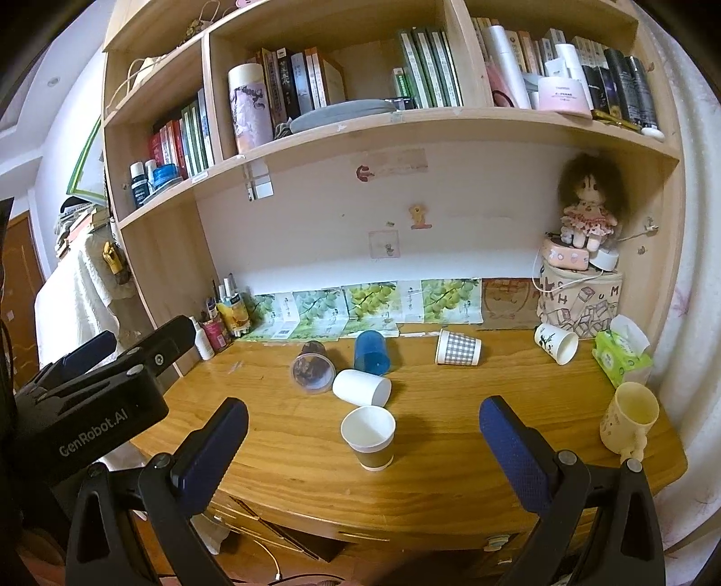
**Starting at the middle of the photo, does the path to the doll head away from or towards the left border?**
away from

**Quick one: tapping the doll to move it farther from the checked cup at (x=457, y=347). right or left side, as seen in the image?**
left

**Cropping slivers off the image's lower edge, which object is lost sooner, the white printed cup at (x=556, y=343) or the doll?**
the white printed cup

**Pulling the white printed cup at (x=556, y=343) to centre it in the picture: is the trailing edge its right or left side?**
right

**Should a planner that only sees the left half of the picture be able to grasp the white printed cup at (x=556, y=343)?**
no

